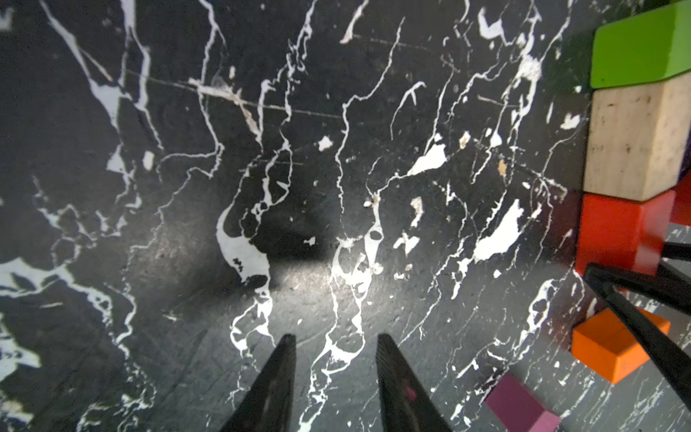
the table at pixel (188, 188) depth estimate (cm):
9.3
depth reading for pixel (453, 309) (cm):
15.5
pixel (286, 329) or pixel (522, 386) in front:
pixel (286, 329)
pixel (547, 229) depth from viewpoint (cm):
16.2
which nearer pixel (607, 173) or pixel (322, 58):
pixel (322, 58)
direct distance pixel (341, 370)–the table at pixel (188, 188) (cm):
12.1
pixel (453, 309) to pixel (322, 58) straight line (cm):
15.2
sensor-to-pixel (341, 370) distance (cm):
14.0
